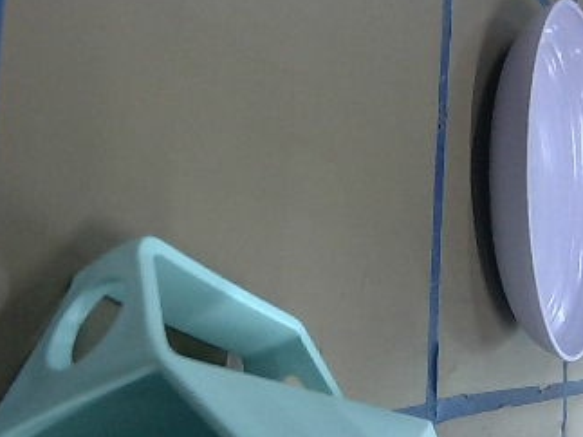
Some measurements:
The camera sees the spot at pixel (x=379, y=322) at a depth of 313 millimetres.
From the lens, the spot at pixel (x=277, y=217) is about 253 millimetres away.
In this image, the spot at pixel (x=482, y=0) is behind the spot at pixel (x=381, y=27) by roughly 100 millimetres.
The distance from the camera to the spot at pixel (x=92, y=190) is 186 millimetres.
